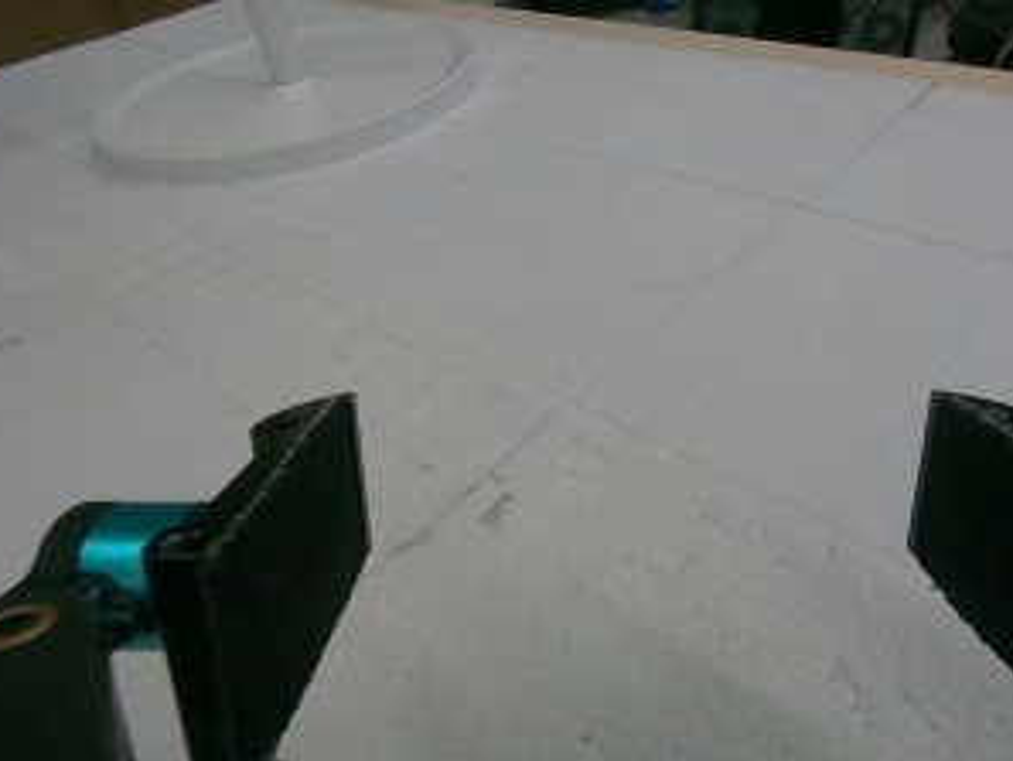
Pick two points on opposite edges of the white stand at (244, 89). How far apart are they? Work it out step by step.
Real span: about 20.2 cm
Edge pixels: (101, 114), (468, 52)
Span in the image = sqrt((468 - 101)^2 + (114 - 52)^2) = 372 px
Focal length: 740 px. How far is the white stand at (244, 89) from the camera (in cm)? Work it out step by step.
Distance from the camera = focal length * real span / span in the image = 740 * 20.2 / 372 = 40.2 cm
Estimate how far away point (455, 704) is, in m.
0.14
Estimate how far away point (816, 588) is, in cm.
14.8
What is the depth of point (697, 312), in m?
0.22
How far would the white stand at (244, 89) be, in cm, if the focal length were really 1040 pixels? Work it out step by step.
Distance from the camera = focal length * real span / span in the image = 1040 * 20.2 / 372 = 56.5 cm
